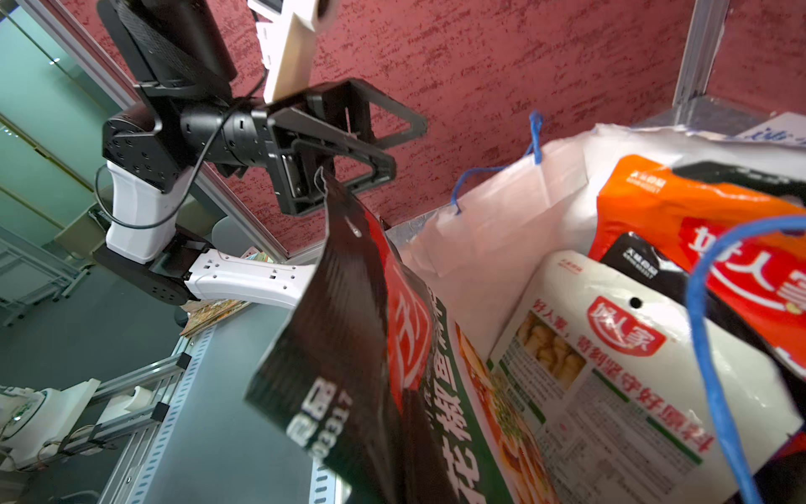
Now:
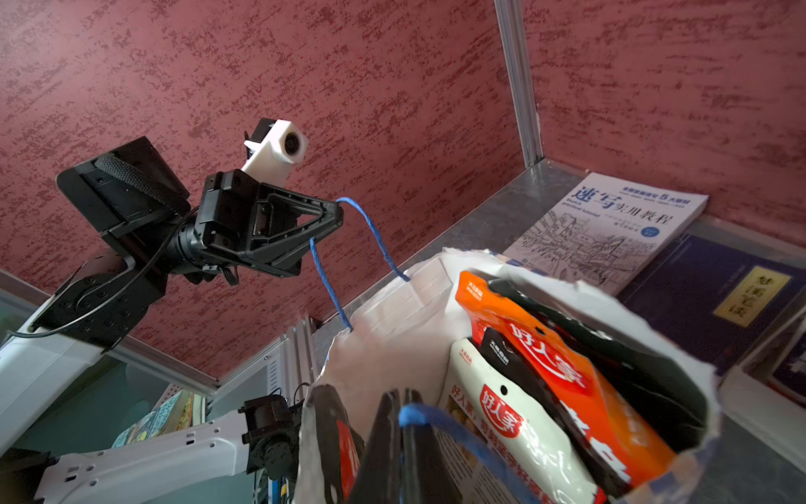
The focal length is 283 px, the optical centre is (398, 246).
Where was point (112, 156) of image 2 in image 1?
moved
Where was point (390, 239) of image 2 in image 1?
[482, 155]
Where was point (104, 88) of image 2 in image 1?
out of view
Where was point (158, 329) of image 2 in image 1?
[249, 186]
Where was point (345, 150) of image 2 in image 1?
[467, 29]
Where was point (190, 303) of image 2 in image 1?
hidden
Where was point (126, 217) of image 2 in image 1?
moved
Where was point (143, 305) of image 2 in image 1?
moved
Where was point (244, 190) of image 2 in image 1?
moved
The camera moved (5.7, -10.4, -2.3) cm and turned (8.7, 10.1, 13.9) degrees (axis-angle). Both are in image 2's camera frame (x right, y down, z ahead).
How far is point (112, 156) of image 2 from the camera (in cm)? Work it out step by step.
Match in image 1: it moved, so can't triangulate
Depth by eye: about 23.0 cm
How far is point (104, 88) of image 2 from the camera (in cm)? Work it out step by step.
Match in image 1: out of view, so can't triangulate
Depth by eye: about 41.6 cm
